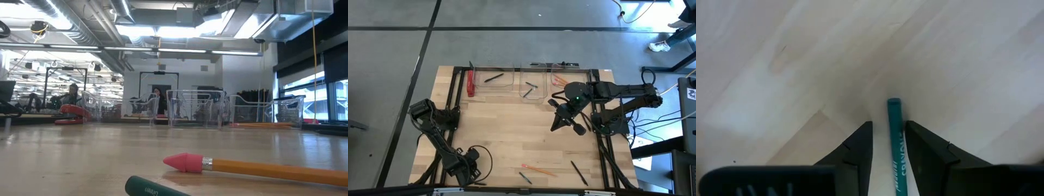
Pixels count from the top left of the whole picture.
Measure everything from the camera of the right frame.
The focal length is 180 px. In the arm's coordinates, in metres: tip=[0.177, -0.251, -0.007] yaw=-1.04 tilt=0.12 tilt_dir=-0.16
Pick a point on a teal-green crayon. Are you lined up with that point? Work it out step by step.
Teal-green crayon: pixel (894, 143)
Where the gripper would land: (887, 130)
Gap right in the picture ≈ 0.004 m
Gap up in the picture ≈ -0.007 m
Picture right, in the arm's axes = (cos(yaw), sin(yaw)) = (cos(-1.04), sin(-1.04)) = (0.506, -0.862)
Picture up, in the arm's axes = (-sin(yaw), cos(yaw)) = (0.862, 0.506)
Move = gap right × picture right + gap up × picture up = 0.004 × (0.506, -0.862) + (-0.007) × (0.862, 0.506) = (-0.004, -0.007) m
New position = tip + move = (0.177, -0.251) + (-0.004, -0.007) = (0.173, -0.258) m
Length of the move = √((-0.004)² + (-0.007)²) = 0.008 m
Lined up (within 0.02 m)? 0.008 < 0.02, so yes
